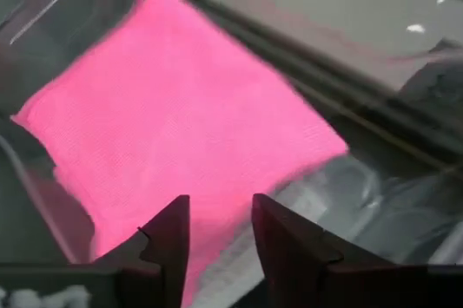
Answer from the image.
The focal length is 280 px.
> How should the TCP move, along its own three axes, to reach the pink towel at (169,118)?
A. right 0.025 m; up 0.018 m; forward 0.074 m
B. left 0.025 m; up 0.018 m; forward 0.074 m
B
